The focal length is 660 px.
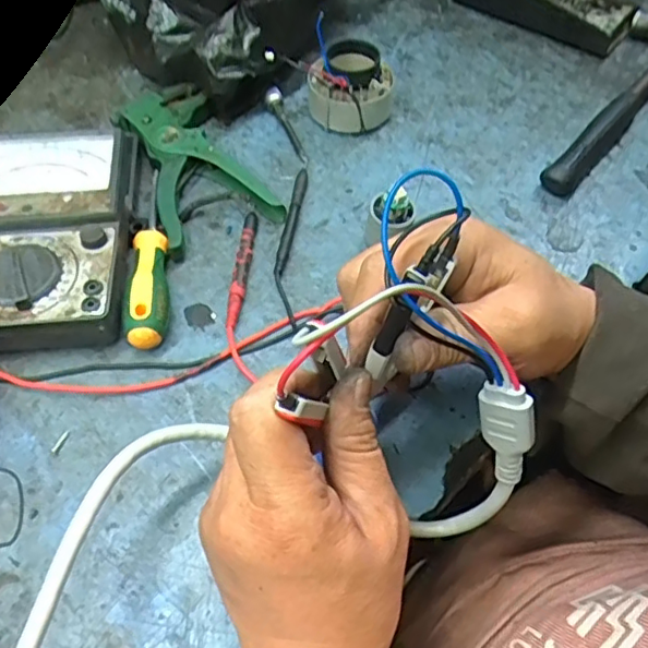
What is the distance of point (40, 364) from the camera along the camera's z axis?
41.2cm

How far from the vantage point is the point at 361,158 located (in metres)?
0.517

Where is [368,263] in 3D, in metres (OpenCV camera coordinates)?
(0.020, -0.027, 0.300)

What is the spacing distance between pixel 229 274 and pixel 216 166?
95mm

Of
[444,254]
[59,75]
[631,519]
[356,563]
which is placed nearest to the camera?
[356,563]

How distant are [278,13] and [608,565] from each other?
1.438 ft

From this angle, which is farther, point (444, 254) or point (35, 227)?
point (35, 227)

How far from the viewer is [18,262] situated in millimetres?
398

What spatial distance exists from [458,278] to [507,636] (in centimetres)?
17.3

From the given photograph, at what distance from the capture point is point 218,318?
429 mm

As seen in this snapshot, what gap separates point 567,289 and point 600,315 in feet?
0.069

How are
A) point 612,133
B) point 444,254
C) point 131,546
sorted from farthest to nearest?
1. point 612,133
2. point 131,546
3. point 444,254

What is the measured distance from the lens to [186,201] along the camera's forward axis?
49.1 centimetres

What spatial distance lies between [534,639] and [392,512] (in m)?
0.104

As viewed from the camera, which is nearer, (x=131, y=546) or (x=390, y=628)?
(x=390, y=628)

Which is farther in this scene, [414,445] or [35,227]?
[35,227]

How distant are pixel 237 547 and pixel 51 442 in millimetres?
182

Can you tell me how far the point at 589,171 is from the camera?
511 millimetres

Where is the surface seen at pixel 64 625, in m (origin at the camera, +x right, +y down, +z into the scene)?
(-0.127, 0.148, 0.326)

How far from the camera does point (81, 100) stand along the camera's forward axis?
0.564 m

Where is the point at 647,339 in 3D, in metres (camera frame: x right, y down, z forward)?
(0.159, 0.008, 0.326)

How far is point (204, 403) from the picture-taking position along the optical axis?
15.57 inches

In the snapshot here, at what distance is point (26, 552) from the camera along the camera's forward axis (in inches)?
13.66
